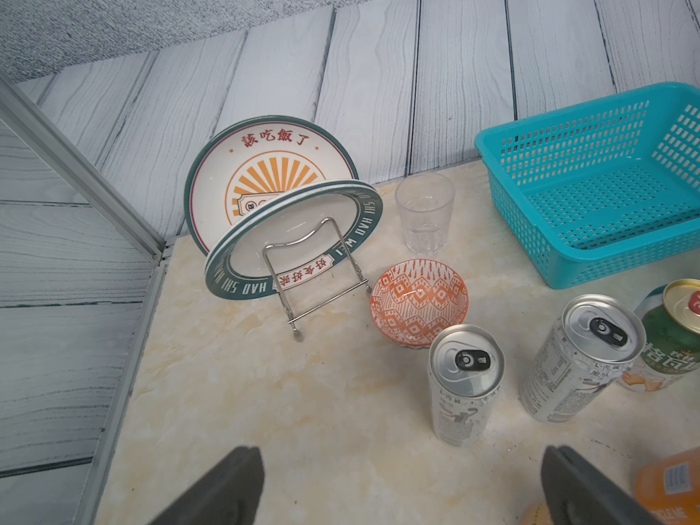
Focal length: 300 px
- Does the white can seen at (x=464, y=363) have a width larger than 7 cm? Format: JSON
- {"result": false}
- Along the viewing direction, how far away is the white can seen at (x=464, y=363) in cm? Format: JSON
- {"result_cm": 22}
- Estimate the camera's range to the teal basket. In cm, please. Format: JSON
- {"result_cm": 51}
